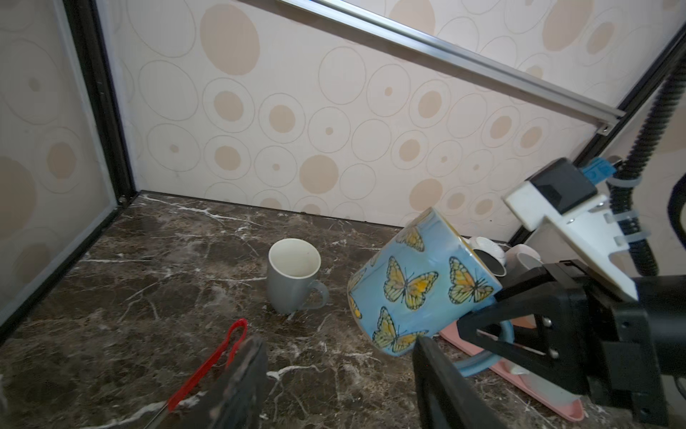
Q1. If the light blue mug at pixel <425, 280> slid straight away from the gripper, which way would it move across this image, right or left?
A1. Right.

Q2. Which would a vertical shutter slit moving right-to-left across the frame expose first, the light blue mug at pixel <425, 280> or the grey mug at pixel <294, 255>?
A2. The light blue mug.

